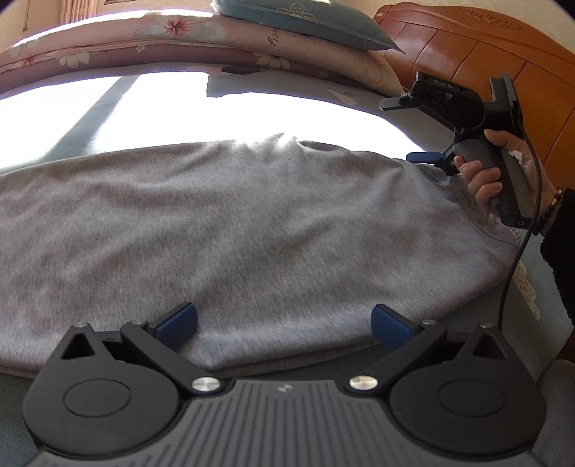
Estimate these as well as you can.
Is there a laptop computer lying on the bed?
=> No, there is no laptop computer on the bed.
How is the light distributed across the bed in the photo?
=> Bright light falls on the far part of the bed, while the nearer part is in softer shade.
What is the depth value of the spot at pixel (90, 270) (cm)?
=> 14.2 cm.
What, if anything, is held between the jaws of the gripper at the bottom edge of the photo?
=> Nothing is held between the jaws of the gripper at the bottom edge.
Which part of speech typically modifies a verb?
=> An adverb typically modifies a verb.
